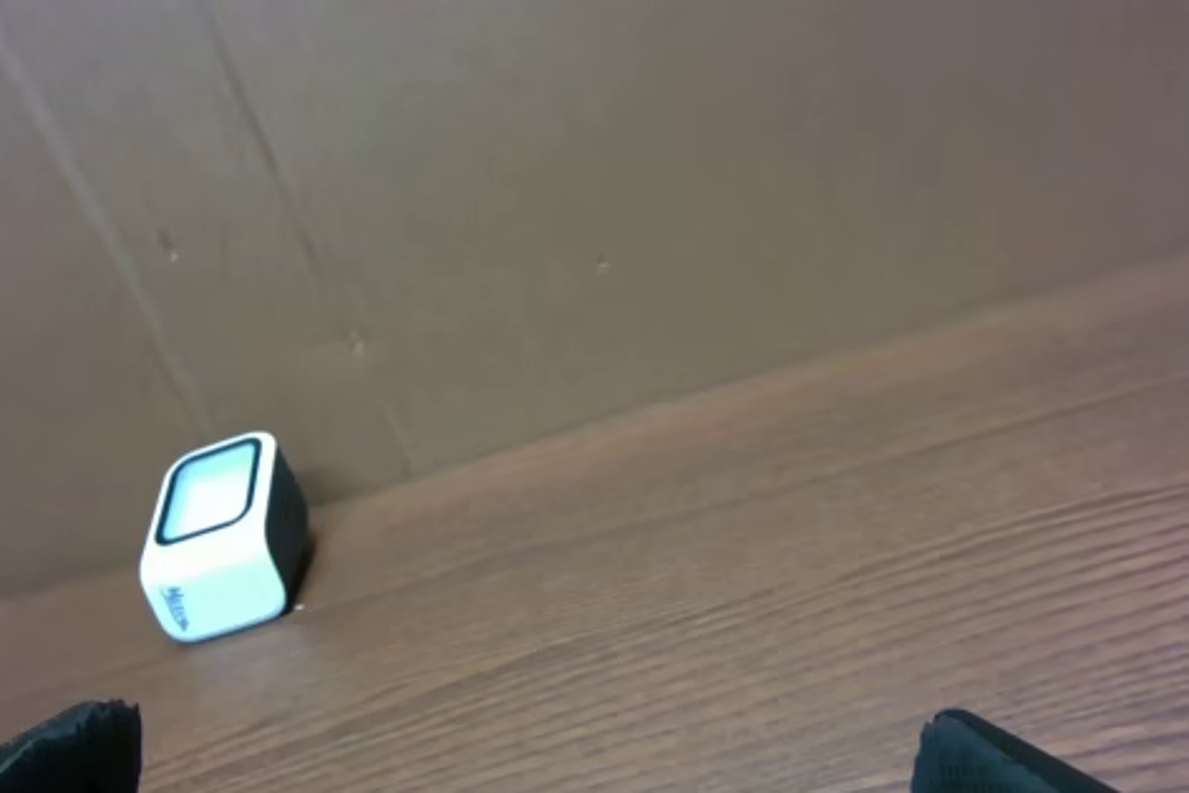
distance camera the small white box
Approximately 19.9 inches.
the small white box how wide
Approximately 4.4 inches.
